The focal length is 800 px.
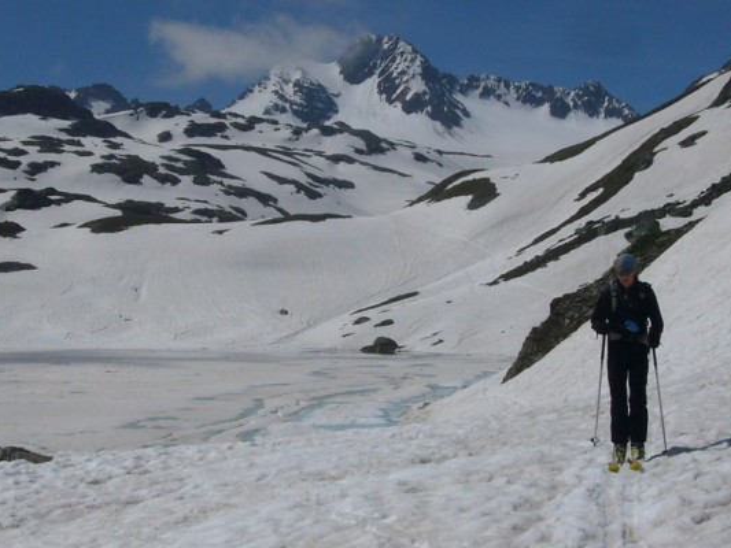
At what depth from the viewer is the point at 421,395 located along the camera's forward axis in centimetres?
3459

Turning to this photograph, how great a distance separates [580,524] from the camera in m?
7.44

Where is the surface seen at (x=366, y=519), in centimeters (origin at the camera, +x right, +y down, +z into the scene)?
(1, 254, 824)

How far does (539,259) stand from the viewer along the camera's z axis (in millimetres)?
69650

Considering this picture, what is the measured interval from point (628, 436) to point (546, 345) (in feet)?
62.9

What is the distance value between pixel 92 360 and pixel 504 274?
36.7 metres

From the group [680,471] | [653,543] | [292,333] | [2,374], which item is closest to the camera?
[653,543]

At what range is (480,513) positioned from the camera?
802 cm

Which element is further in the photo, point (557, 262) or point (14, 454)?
point (557, 262)

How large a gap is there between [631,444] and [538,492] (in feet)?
5.76

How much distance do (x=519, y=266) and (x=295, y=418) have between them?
48.3m

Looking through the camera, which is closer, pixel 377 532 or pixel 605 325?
pixel 377 532

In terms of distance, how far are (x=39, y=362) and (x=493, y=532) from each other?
51809mm

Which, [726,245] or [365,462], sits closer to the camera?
[365,462]

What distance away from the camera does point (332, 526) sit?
8.17 m

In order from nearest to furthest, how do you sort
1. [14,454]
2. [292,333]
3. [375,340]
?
[14,454] → [375,340] → [292,333]

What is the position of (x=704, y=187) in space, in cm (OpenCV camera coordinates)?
(2679, -690, 6451)

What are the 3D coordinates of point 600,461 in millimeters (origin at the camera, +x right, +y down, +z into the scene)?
(2887, 2309, 9981)

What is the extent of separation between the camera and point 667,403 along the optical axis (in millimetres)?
13601

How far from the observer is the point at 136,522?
9545 mm

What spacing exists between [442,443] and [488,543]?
5.30 metres

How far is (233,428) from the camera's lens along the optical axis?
26138 mm

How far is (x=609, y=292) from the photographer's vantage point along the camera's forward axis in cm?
1004
